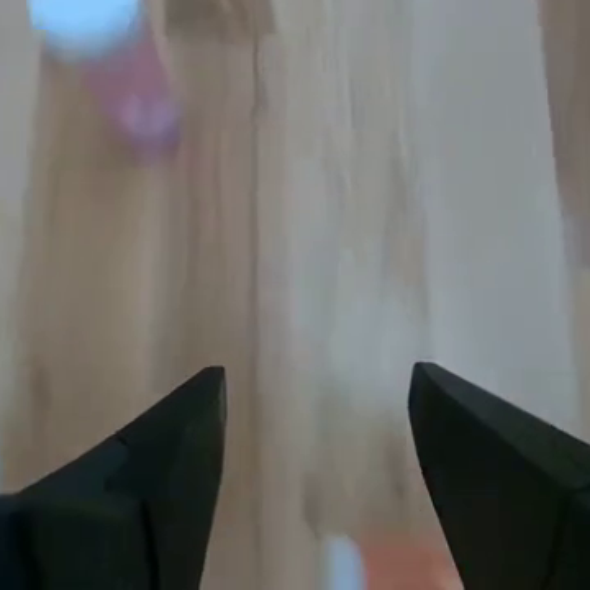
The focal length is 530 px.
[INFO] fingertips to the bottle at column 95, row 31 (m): 0.093
